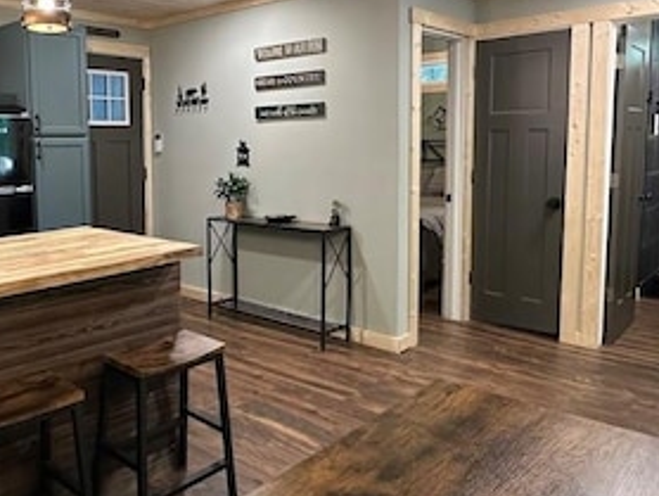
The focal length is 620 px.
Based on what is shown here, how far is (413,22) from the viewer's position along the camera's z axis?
13.6 feet

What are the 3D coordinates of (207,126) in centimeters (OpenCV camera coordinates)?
(-107, -104, 514)

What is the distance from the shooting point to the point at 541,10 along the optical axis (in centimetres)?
456

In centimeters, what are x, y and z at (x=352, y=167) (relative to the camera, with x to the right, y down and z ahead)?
(11, -57, 438)

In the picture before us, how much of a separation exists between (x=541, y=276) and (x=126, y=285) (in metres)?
3.37

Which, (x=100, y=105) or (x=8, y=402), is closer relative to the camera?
(x=8, y=402)

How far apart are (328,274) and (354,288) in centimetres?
22

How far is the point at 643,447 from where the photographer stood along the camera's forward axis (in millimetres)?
1707

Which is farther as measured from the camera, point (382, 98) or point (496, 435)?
point (382, 98)

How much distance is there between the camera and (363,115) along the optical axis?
4253 millimetres

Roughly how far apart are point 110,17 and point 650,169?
494 centimetres

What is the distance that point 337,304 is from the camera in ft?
15.2

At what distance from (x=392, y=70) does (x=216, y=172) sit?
5.91 ft

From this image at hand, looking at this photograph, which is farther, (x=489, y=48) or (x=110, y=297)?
(x=489, y=48)

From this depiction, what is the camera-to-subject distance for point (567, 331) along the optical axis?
15.7 feet

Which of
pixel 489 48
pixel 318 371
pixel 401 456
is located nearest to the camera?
pixel 401 456

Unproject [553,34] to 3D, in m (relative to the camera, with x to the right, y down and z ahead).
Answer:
(1.47, -1.49, 4.55)

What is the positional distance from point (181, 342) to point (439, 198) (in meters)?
4.07

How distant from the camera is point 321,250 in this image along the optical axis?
4541 millimetres

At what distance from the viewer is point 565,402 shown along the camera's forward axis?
149 inches

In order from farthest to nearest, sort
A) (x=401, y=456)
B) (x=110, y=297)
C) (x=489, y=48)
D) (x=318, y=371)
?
(x=489, y=48), (x=318, y=371), (x=110, y=297), (x=401, y=456)

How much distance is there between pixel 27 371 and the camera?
205 cm

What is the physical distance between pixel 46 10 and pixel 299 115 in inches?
96.1
